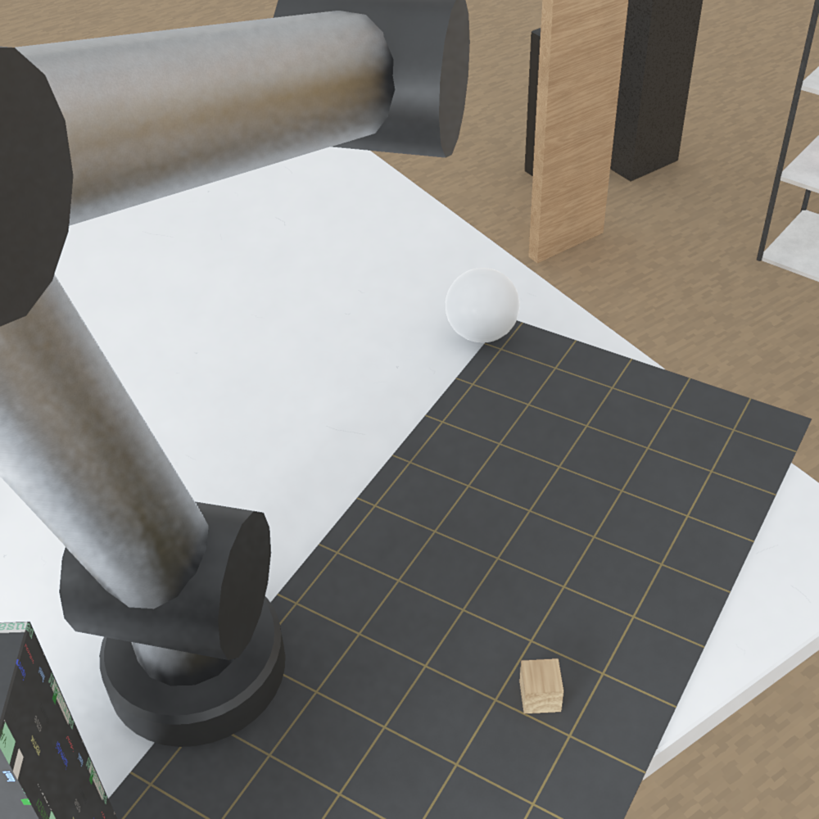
<question>What distance separates point x=93, y=654 from the camera?</question>
<answer>Close to 78.0 cm.</answer>
<question>What distance separates the block at x=541, y=685 from the camera?</question>
<answer>Close to 72.0 cm.</answer>
<question>What distance separates point x=473, y=40 from the camera?</question>
<answer>Close to 350.0 cm.</answer>
